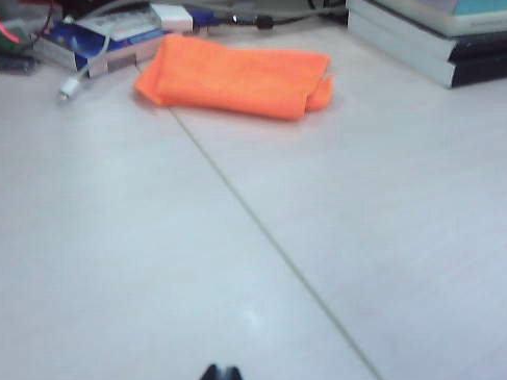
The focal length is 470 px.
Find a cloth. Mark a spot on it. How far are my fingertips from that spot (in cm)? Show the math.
Where the fingertips would meet: at (222, 374), depth ≈ 9.5 cm
Cloth: at (194, 71), depth ≈ 48.9 cm
Forward = object depth − fingertip depth = 48.9 − 9.5 = 39.4 cm
Right of the fingertips ≈ -6.8 cm
Down from the fingertips ≈ -15.5 cm
Distance = √(forward² + right² + down²) = √(39.4² + (-6.8)² + (-15.5)²) = 42.9 cm
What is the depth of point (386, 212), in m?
0.367
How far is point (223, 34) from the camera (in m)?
0.642
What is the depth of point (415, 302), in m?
0.298
